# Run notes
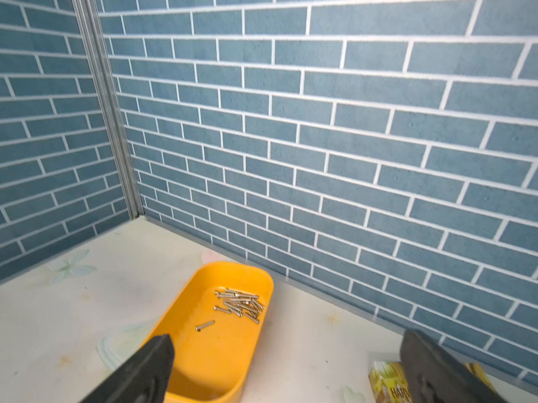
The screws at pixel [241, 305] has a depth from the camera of 0.514 metres.
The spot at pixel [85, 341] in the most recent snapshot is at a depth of 0.449 metres.
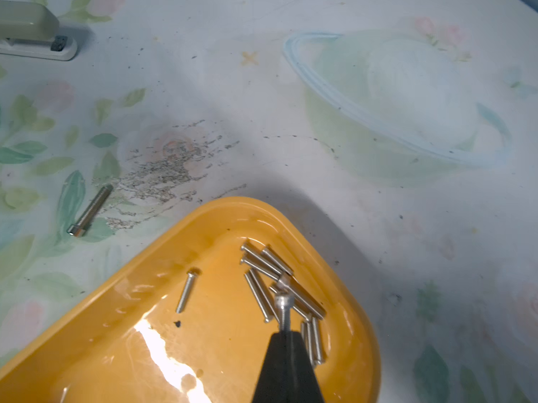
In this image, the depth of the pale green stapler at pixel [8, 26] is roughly 0.262 metres.
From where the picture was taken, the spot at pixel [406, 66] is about 0.289 metres away.
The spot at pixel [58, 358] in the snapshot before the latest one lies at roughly 0.422 metres from the camera.
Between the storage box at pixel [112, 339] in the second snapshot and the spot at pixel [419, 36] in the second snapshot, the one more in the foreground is the storage box at pixel [112, 339] in the second snapshot.
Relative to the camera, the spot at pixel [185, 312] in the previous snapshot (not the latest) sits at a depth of 0.475 metres.
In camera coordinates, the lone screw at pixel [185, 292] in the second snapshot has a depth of 0.214 metres.
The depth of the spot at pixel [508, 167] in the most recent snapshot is 0.251 metres.
